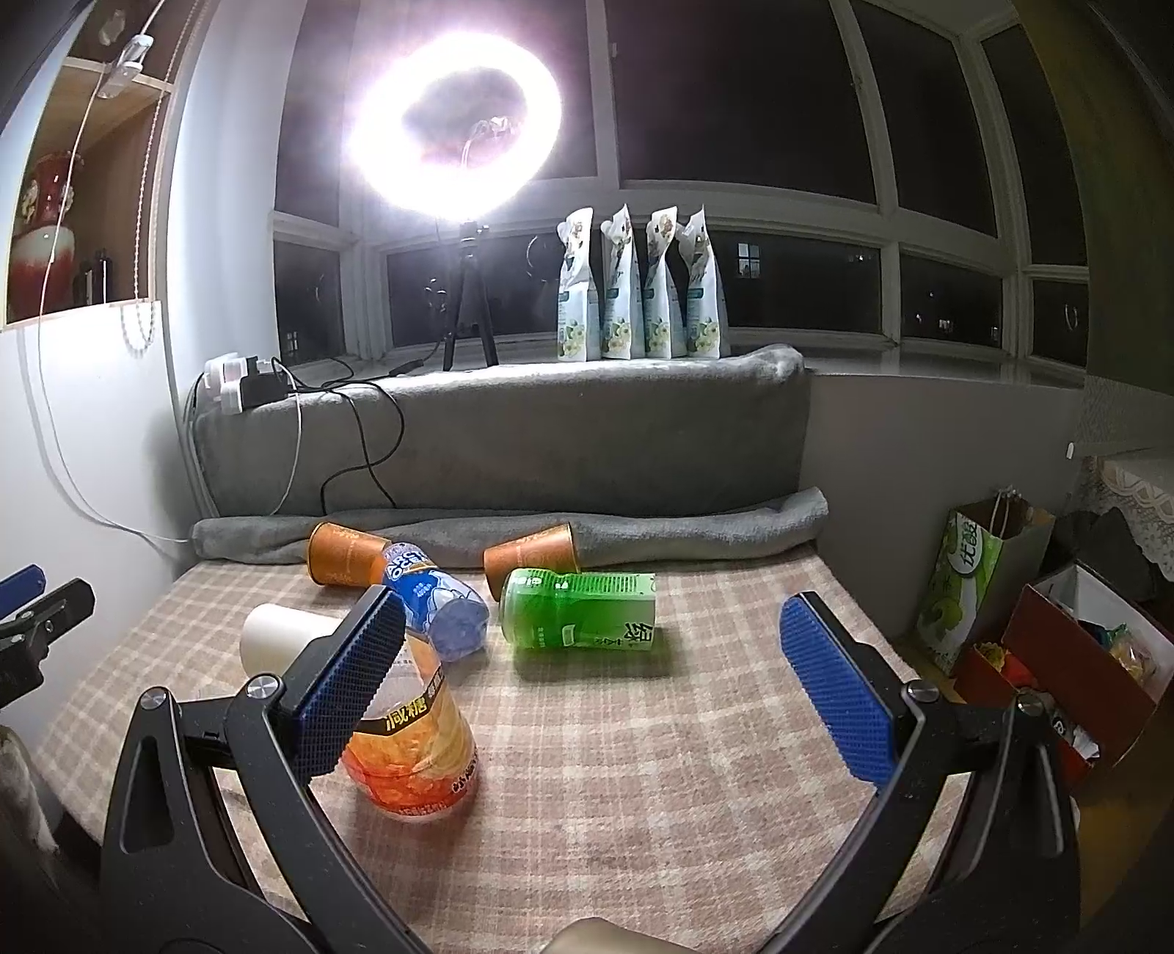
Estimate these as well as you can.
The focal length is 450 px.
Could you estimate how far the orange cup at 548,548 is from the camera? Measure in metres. 0.395
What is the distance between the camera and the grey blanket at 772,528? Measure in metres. 0.443
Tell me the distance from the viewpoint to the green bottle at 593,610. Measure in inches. 12.8
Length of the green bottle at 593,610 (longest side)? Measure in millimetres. 116
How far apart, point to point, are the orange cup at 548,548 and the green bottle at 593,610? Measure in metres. 0.087
